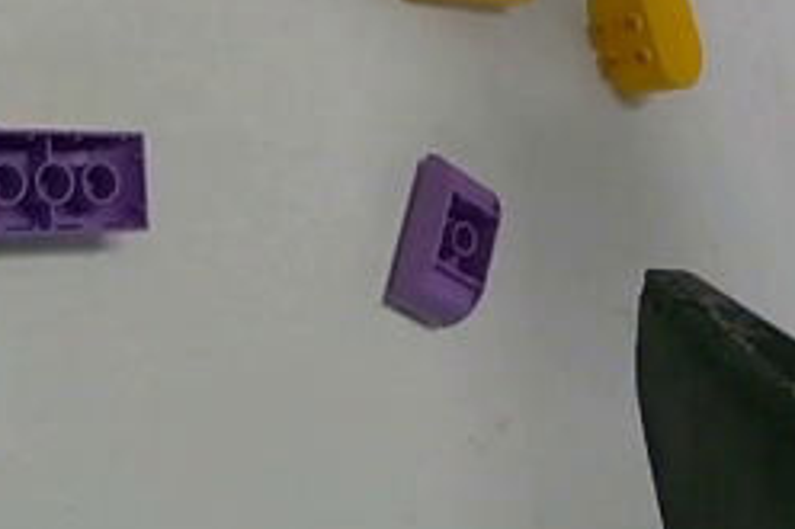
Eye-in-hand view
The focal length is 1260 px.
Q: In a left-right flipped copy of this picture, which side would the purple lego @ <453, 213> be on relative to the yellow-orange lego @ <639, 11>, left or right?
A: right
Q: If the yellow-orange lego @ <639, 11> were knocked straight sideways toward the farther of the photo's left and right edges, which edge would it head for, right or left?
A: left
